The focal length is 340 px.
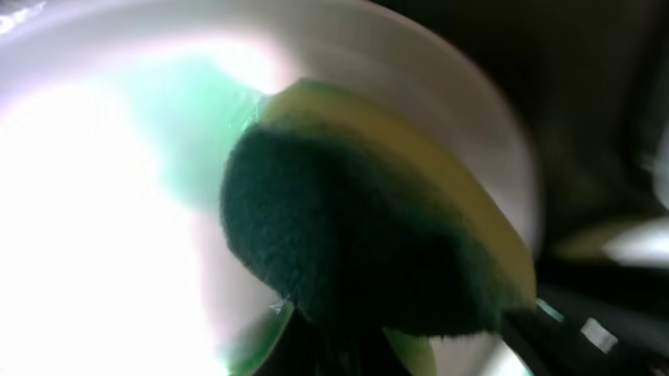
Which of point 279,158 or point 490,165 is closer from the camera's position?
point 279,158

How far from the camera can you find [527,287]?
0.410 ft

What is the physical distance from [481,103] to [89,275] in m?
0.132

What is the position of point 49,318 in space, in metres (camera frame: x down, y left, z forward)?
(0.038, 0.085, 0.100)

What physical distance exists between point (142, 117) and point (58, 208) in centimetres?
3.3

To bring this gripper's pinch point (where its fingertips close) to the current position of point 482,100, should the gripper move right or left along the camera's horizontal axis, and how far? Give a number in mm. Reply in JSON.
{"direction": "right", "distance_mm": 49}

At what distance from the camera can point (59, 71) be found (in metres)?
0.075

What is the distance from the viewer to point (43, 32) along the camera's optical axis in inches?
2.77

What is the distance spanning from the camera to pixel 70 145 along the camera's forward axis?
0.271ft

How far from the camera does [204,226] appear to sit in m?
0.104

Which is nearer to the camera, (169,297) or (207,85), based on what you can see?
(207,85)

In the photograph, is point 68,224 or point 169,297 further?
point 169,297

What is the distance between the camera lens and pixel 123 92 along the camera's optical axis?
0.082 metres

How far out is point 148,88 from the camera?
0.273ft

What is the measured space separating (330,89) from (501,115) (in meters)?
0.062

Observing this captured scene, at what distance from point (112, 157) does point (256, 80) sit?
42 millimetres

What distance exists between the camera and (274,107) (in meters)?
0.094

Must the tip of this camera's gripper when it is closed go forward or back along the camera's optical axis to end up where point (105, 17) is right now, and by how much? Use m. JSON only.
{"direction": "back", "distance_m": 0.024}

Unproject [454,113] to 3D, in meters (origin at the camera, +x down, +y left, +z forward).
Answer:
(-0.024, -0.039, 0.109)

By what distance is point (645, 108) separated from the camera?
0.135 m

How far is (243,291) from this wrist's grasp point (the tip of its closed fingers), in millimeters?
38

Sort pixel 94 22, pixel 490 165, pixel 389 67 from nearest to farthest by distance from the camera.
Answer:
1. pixel 94 22
2. pixel 389 67
3. pixel 490 165

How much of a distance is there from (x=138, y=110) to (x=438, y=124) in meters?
0.087

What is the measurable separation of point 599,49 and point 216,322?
0.535 feet

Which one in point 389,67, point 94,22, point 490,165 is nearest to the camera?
point 94,22

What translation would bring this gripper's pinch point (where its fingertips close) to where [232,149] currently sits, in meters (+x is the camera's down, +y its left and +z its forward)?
(-0.045, 0.028, 0.001)

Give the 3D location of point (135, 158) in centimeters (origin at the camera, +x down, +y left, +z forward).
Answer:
(-0.8, 5.3, 9.0)
